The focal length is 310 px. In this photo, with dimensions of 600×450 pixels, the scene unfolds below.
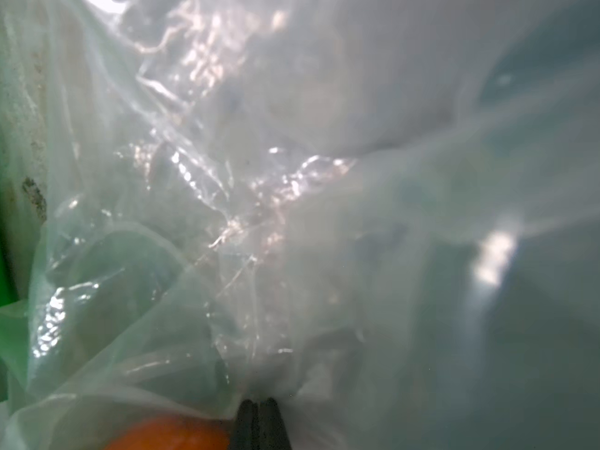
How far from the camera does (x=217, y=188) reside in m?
0.076

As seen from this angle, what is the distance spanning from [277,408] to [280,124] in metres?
0.070

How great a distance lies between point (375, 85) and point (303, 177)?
0.83 inches

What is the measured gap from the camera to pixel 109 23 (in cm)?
6.9

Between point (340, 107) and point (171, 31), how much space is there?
0.129 feet

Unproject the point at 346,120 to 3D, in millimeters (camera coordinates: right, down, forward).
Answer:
(9, -19, 64)

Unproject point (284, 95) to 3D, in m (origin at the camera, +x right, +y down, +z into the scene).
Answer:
(-0.004, -0.025, 0.065)

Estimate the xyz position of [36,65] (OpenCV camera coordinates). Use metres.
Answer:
(-0.100, -0.056, 0.105)

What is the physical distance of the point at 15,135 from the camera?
4.96 inches

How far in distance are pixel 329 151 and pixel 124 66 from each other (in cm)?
5.3

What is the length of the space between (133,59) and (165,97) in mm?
11

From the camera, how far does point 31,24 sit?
10.0 cm

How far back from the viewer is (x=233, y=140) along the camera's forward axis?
0.070 meters

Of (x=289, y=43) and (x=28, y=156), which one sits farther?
(x=28, y=156)

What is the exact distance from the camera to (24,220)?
5.58 inches

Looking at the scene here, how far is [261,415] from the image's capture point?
83mm

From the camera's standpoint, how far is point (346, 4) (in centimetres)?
5.9

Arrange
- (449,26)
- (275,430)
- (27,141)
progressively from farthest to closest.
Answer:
(27,141) → (275,430) → (449,26)

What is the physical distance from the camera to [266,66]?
0.064m

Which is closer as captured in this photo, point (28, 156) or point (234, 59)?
point (234, 59)

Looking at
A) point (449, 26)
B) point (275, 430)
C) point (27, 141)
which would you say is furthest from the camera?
point (27, 141)

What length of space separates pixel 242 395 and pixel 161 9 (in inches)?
3.77

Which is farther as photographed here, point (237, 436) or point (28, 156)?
point (28, 156)
